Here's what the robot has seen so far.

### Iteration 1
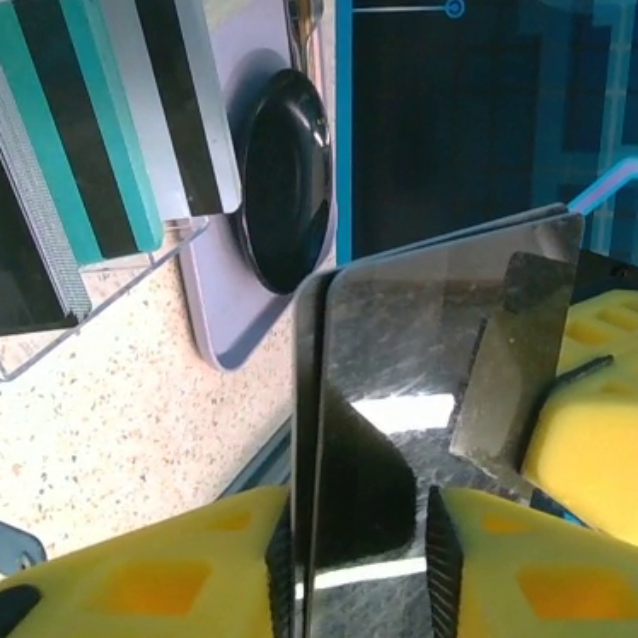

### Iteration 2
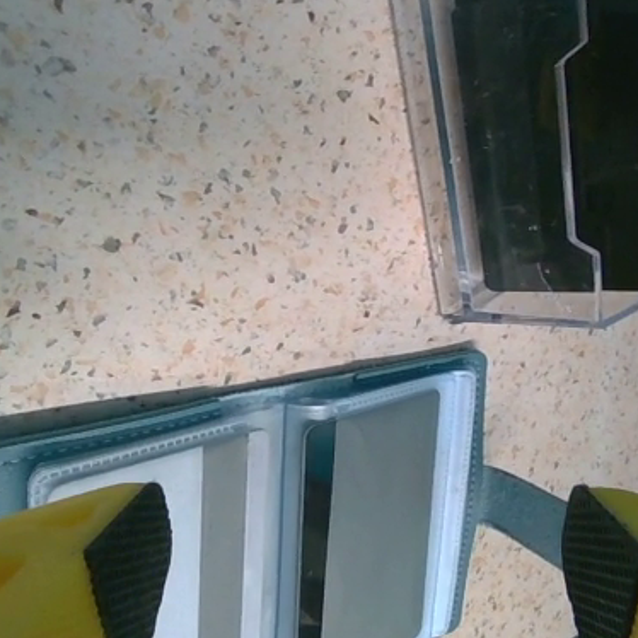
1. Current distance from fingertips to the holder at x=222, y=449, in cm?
7.2 centimetres.
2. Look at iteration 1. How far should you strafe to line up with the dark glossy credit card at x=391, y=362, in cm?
Right by 0.3 centimetres.
